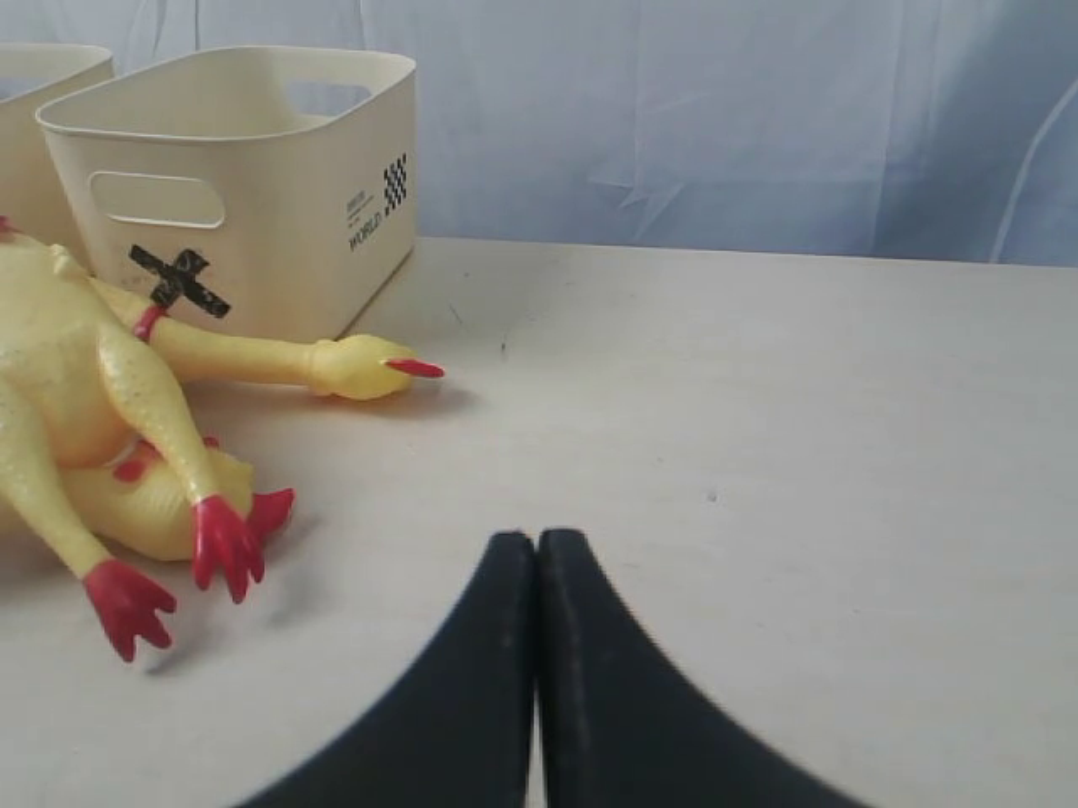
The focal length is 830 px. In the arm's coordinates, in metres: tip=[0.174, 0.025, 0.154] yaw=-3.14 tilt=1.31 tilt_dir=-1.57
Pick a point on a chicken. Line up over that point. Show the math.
Chicken: at (95, 362)
Spot straight below the gripper: below the image
Offset right in the image ~ -0.189 m
Offset up in the image ~ 0.220 m
Image right, in the arm's axes = (cos(yaw), sin(yaw)) = (cos(-3.14), sin(-3.14)) = (-1.000, -0.002)
Image up, in the arm's axes = (-sin(yaw), cos(yaw)) = (0.002, -1.000)
Move = offset right * image right + offset up * image up = -0.189 * (-1.000, -0.002) + 0.220 * (0.002, -1.000) = (0.189, -0.220) m
New position = tip + move = (0.174, 0.025) + (0.189, -0.220) = (0.363, -0.195) m
Distance to move = sqrt(0.189**2 + (-0.220)**2) = 0.290 m
Lined up before the move (within 0.02 m)? 0.290 >= 0.02, so no
